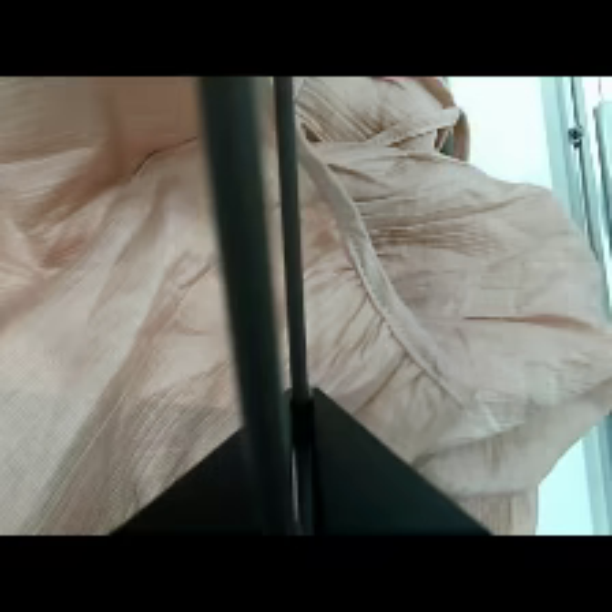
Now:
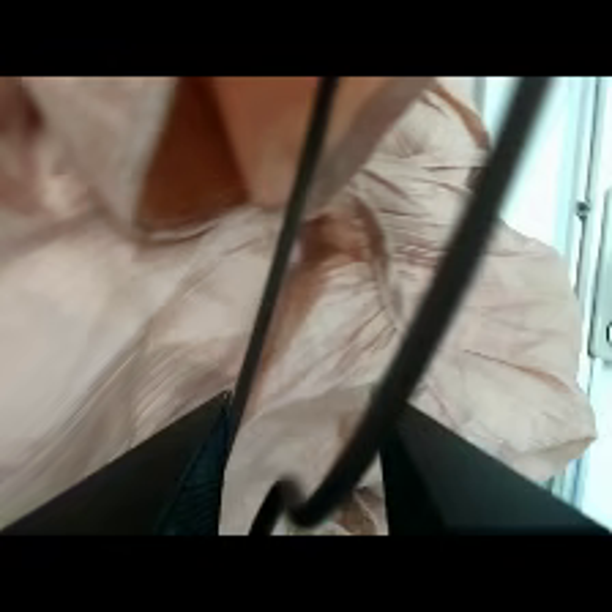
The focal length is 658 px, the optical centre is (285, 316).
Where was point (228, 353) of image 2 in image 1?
[213, 386]
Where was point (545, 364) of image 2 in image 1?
[559, 309]
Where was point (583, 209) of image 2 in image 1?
[576, 135]
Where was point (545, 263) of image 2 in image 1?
[537, 205]
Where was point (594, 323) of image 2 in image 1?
out of view
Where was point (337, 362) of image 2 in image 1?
[328, 366]
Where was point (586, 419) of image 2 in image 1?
out of view
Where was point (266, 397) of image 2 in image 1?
hidden
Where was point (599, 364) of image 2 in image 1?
out of view
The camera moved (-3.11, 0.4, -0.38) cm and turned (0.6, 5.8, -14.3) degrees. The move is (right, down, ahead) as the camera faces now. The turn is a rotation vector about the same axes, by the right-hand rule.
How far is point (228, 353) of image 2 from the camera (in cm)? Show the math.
In image 1: (213, 386)
Lens distortion: small
With the camera's turn undone = (213, 386) rotated by (-0.6, -5.8, 14.3) degrees = (129, 365)
Disparity in x = 129 - 228 = -99 px
Pixels from centre = 129 - 285 = -156 px
Depth = (focal length * move right - pixels from centre * move ahead) / disparity = (658 * (-3.11) - (-156) * (-0.38)) / (-99) = (-2046.38 - 59.28) / (-99) = -2105.66 / (-99) = 21.3 cm
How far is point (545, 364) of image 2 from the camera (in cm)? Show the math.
In image 1: (559, 309)
Lens distortion: small
With the camera's turn undone = (559, 309) rotated by (-0.6, -5.8, 14.3) degrees = (477, 373)
Disparity in x = 477 - 545 = -68 px
Pixels from centre = 477 - 285 = 192 px
Depth = (focal length * move right - pixels from centre * move ahead) / disparity = (658 * (-3.11) - 192 * (-0.38)) / (-68) = (-2046.38 - (-72.96)) / (-68) = -1973.42 / (-68) = 29.0 cm
